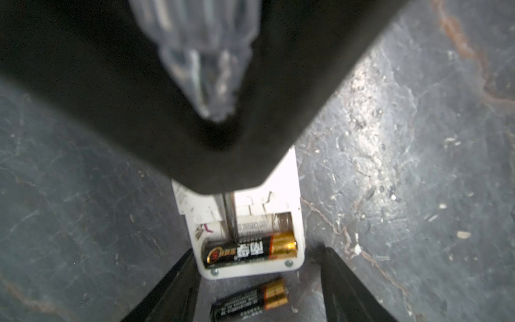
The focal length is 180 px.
Looking at the wrist camera feed, what's the up/down separation between the seated battery @ (x=223, y=255) and the gripper's pointing line?

Up by 0.6 centimeters

Looking at the wrist camera feed, what's the up/down separation between the loose battery @ (x=248, y=301) and the gripper's pointing line?

Down by 1.9 centimeters

Lateral shift needed to align the end effector with the loose battery @ (x=248, y=301)?

Left by 0.6 centimeters

What's the z-distance of the seated battery @ (x=223, y=255) from the camera?

8.9 centimeters

Depth estimate for the loose battery @ (x=248, y=301), please.

9.5 centimeters

How far do I shift left or right to line up with the seated battery @ (x=223, y=255)?

Left by 1.8 centimeters

